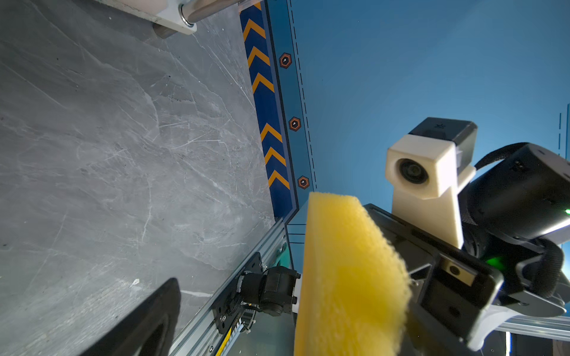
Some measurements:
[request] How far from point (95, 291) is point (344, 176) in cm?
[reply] ~63.3 cm
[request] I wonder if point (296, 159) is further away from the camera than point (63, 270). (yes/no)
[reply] yes
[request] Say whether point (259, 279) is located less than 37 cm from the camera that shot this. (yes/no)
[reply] no
